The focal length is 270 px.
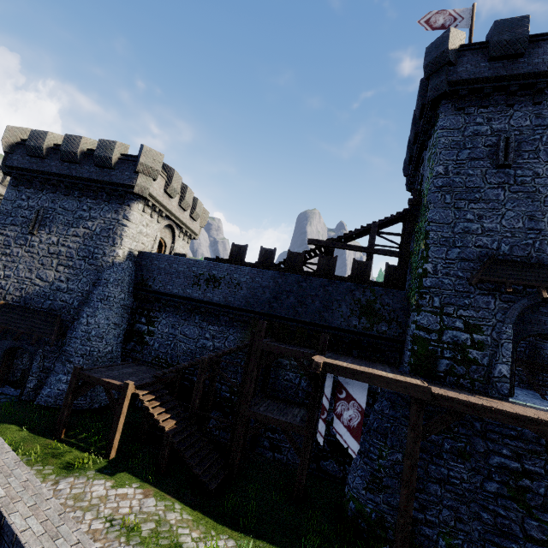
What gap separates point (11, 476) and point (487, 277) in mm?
14732

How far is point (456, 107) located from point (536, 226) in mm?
6954

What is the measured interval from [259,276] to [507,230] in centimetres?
1232

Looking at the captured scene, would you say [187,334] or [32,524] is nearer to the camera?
[32,524]

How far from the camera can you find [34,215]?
18.6m

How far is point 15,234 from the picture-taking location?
18625 mm

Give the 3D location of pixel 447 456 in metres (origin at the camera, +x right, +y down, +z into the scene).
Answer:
(6.62, 6.98, 10.47)

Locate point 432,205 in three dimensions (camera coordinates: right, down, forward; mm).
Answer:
(7663, -3284, 13219)

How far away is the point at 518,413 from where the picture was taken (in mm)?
8383

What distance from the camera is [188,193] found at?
23297mm

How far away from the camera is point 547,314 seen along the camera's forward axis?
11.6 m

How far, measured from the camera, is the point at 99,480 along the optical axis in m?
10.3

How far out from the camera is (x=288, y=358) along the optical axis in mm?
16000

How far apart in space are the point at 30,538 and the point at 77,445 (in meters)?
11.9

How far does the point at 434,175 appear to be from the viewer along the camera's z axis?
1352 cm

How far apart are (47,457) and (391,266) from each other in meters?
18.7

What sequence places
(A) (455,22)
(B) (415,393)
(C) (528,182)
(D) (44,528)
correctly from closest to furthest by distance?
(D) (44,528) < (B) (415,393) < (C) (528,182) < (A) (455,22)

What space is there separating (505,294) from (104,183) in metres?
23.1

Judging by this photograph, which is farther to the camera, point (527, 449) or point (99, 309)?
point (99, 309)

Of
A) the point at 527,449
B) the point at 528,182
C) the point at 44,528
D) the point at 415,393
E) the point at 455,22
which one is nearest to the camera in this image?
the point at 44,528

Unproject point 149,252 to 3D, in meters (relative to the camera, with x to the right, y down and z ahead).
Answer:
(-8.75, -1.53, 19.23)

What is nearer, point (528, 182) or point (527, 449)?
point (527, 449)

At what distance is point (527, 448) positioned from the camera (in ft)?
32.6
